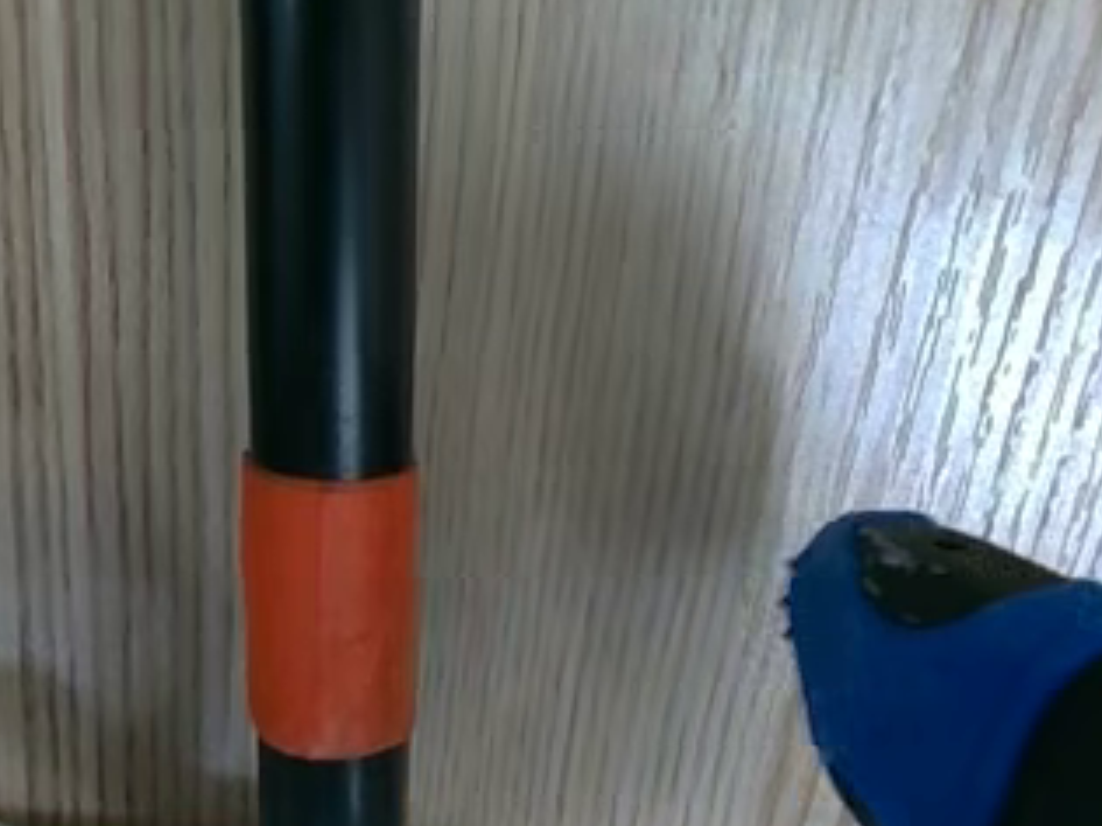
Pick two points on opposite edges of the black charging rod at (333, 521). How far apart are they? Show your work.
Physical span ≈ 1.2 cm
Opposite edges: (243, 521), (414, 521)
Span in the image = 414 - 243 = 171 px
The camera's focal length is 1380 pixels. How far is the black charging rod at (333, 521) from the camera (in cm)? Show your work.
Depth = focal length * physical span / span in the image = 1380 * 1.2 / 171 = 9.7 cm
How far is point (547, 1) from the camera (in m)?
0.108
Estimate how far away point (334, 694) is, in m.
0.099
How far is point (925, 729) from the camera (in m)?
0.093
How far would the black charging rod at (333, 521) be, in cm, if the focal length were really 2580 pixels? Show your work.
Depth = focal length * physical span / span in the image = 2580 * 1.2 / 171 = 18.1 cm
